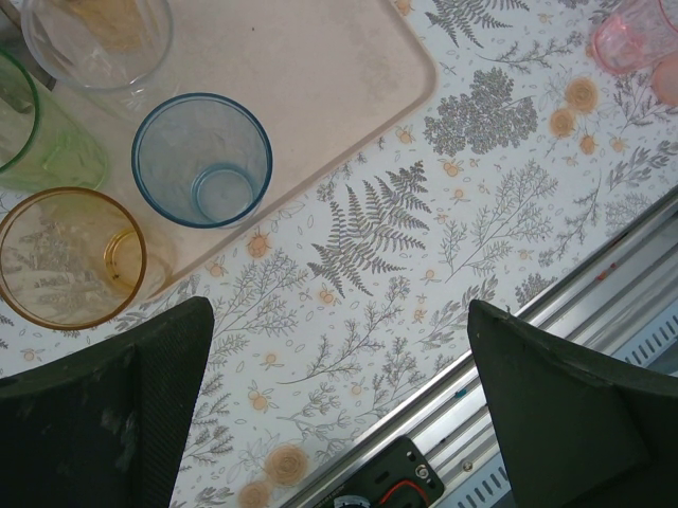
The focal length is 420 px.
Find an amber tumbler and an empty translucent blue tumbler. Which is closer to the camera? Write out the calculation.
Amber tumbler: at (70, 256), depth ≈ 30.7 cm
Empty translucent blue tumbler: at (201, 158), depth ≈ 35.9 cm
Comparison: 30.7 < 35.9
Closer: amber tumbler
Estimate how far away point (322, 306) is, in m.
0.404
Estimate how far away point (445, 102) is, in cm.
43.0
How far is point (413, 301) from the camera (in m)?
0.418
